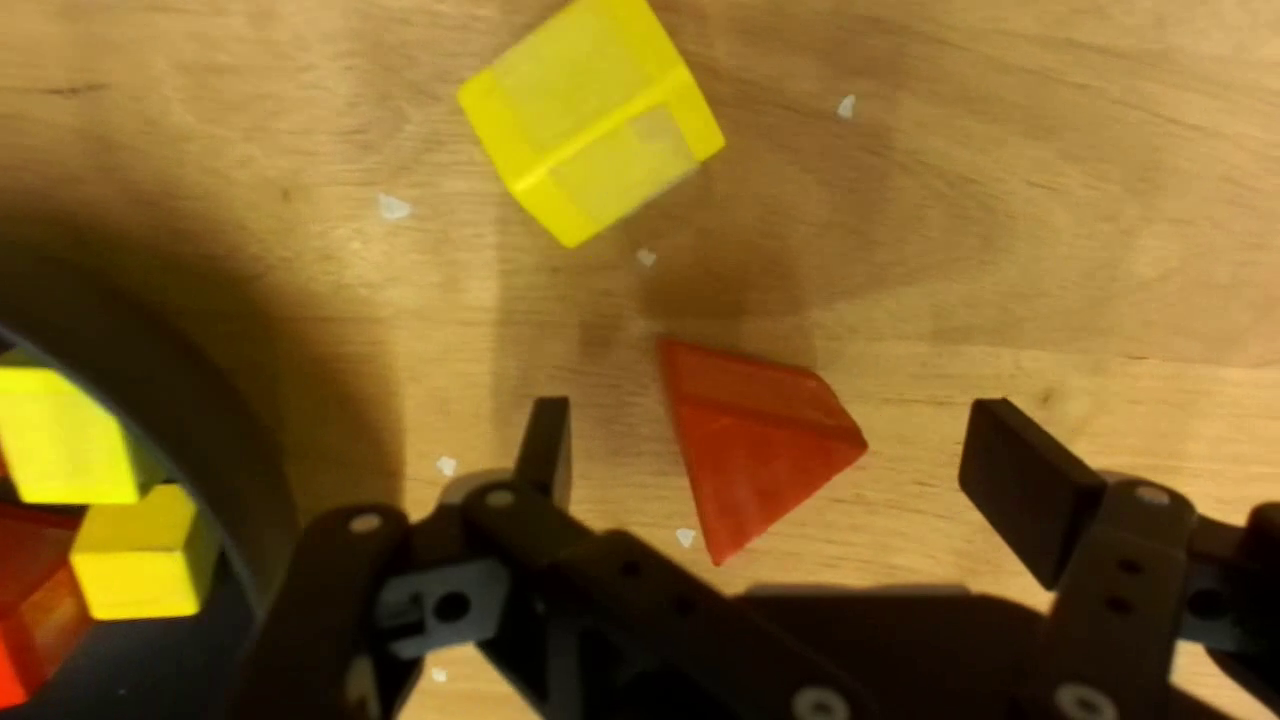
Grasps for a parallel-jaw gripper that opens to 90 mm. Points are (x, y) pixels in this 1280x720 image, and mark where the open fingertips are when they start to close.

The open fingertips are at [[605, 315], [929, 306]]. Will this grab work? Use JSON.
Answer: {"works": false, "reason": "misses"}

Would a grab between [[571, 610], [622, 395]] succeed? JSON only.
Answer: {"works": false, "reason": "misses"}

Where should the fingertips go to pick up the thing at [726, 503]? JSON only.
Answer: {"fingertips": [[662, 518], [795, 321]]}

